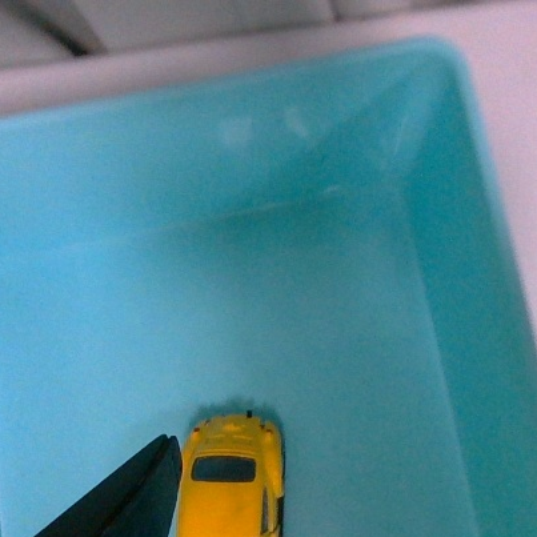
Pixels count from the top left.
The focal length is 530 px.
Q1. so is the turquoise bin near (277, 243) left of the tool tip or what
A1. yes

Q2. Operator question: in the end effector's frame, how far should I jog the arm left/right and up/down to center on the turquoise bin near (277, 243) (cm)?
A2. 3.8 centimeters left, 2.5 centimeters down.

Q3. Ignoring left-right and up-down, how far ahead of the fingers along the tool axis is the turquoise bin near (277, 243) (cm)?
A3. 16.8 centimeters forward.

